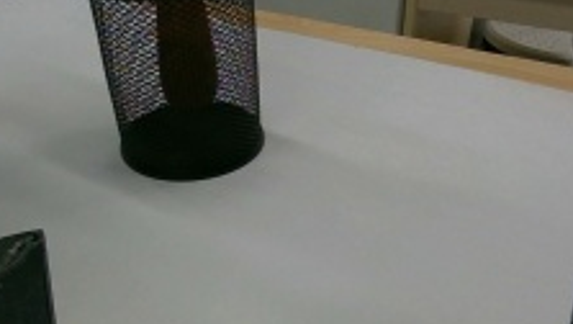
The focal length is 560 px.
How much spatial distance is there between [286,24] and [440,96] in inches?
8.77

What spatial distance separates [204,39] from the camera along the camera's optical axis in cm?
26.6

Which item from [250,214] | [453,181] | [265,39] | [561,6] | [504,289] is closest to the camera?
[504,289]

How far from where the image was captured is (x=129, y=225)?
0.26 meters

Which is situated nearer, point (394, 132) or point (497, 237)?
point (497, 237)

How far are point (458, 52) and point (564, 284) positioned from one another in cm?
30.2

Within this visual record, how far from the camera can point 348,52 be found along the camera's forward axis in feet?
1.46

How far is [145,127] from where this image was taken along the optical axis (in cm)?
28.5

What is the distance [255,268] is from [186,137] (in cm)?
8.6

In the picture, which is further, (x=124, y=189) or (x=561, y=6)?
(x=561, y=6)

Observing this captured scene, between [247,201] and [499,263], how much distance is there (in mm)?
118

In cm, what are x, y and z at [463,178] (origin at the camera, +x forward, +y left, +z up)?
(29.2, -9.1, -0.9)

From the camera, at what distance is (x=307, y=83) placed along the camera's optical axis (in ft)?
1.30

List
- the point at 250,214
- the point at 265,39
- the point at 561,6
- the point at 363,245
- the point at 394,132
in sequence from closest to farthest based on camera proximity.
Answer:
1. the point at 363,245
2. the point at 250,214
3. the point at 394,132
4. the point at 265,39
5. the point at 561,6

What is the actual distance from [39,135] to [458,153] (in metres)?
0.25

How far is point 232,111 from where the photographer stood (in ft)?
0.96

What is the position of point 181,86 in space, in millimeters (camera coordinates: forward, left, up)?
(274, 51, 36)

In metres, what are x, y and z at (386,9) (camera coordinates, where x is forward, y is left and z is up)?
(1.515, -0.260, 0.396)

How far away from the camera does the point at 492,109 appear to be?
0.36 metres

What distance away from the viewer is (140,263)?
0.24m

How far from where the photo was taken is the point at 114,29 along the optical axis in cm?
26.1

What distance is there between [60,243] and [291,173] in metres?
0.12
